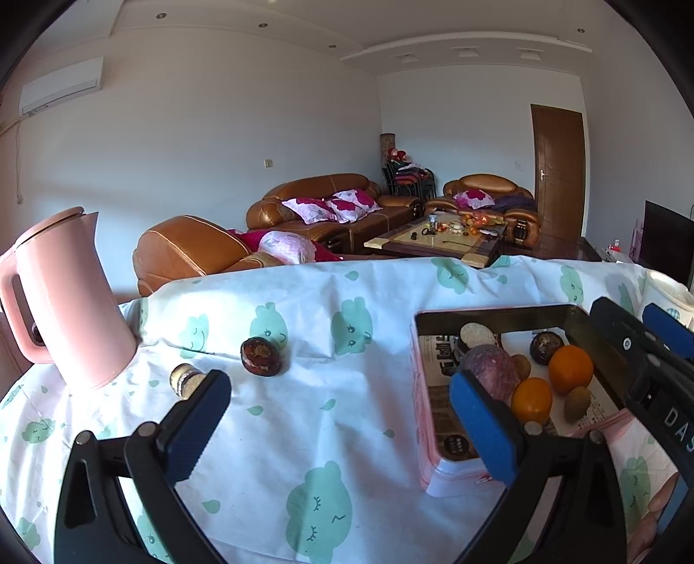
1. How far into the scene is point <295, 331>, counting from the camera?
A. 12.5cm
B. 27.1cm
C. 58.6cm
B. 27.1cm
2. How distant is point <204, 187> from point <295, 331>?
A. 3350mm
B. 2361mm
B. 2361mm
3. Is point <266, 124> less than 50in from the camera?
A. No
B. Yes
A. No
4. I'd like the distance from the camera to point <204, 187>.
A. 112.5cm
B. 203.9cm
B. 203.9cm
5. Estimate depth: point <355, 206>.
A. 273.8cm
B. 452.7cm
A. 273.8cm
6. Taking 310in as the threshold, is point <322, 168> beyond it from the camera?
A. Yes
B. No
B. No
